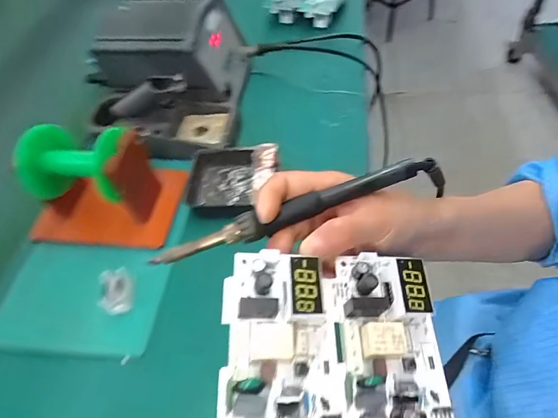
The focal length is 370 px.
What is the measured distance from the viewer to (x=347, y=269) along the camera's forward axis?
223mm

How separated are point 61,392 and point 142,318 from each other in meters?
0.08

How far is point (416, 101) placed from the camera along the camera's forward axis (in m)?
1.43

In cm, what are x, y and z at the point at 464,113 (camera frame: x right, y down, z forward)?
(75.6, -38.9, 145.8)

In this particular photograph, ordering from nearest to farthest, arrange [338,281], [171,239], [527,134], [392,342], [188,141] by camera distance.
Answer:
[392,342]
[338,281]
[171,239]
[188,141]
[527,134]

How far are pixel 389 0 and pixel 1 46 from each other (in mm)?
1573

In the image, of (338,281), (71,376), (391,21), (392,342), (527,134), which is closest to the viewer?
(392,342)

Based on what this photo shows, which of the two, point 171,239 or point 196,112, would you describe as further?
point 196,112

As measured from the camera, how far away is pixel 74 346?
1.088 ft

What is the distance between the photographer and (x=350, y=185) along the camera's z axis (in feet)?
0.78

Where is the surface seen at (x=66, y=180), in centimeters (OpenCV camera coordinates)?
(-19.8, -2.7, 36.3)

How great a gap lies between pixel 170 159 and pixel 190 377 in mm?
241

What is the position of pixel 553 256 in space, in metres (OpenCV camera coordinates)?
(0.266, 0.046, 0.340)

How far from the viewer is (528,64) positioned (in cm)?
147.8

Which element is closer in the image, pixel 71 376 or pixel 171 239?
pixel 71 376

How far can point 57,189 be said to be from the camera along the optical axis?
1.195 ft

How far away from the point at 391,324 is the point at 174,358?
8.29 inches

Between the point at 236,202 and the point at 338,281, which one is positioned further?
the point at 236,202

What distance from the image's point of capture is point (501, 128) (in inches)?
57.83

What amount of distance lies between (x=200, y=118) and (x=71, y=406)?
316 mm

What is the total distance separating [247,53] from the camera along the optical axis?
50.6 cm

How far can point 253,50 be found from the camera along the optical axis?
1.649 ft

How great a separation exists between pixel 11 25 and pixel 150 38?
694mm
